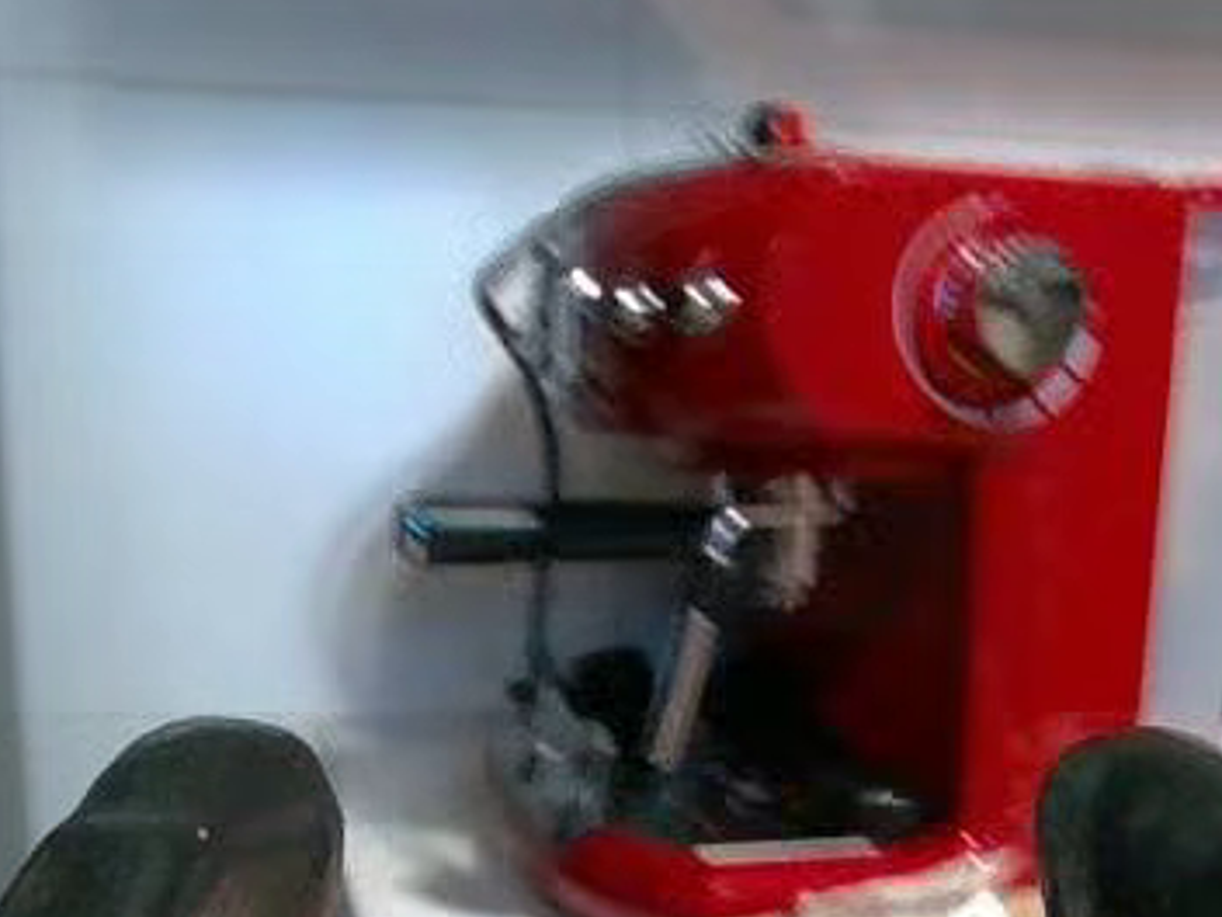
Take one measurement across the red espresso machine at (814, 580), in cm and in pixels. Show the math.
True span ~ 24.8 cm
Edges: (770, 907), (873, 156)
Span in pixels = sqrt((873 - 770)**2 + (907 - 156)**2) = 758 px
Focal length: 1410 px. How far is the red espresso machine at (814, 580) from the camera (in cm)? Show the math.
Depth = focal length * true span / span in pixels = 1410 * 24.8 / 758 = 46.1 cm
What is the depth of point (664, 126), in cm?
65.9
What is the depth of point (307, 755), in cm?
9.6
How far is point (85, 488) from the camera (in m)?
0.615
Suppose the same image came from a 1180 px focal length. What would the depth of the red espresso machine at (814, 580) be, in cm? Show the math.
Depth = focal length * true span / span in pixels = 1180 * 24.8 / 758 = 38.6 cm
